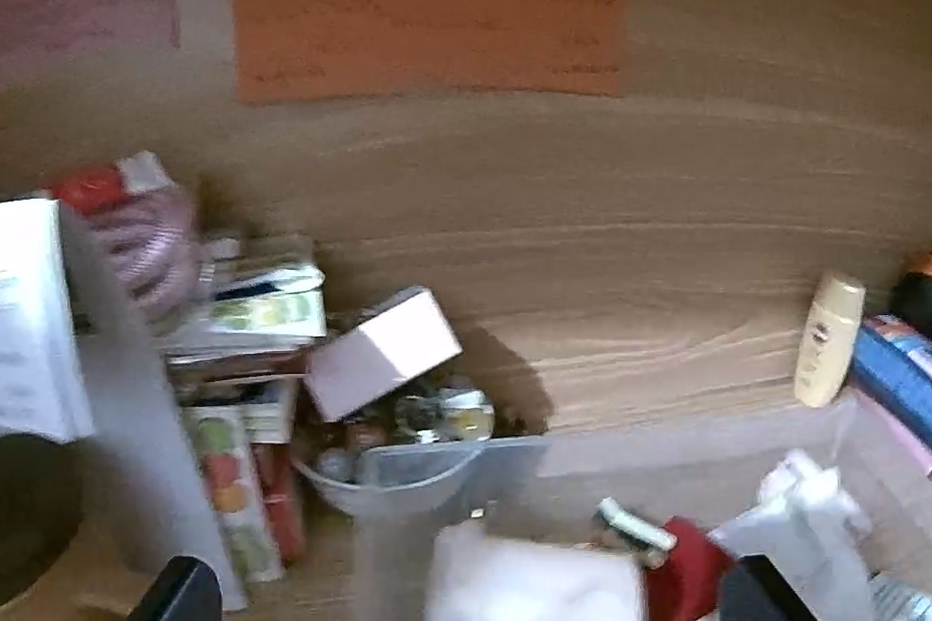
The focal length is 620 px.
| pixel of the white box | <382, 352> |
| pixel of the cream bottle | <829, 342> |
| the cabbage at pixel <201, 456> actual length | Not visible |
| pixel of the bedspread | Not in frame |
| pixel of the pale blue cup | Can't see any pale blue cup |
